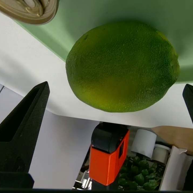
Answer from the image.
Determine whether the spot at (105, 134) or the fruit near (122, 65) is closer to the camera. fruit near (122, 65)
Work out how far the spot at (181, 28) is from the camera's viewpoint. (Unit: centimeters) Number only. 11.2
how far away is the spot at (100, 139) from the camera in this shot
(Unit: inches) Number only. 18.0
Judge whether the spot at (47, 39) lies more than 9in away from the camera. no
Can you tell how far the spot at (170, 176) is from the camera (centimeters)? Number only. 339.9
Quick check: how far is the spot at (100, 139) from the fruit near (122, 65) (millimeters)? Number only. 381
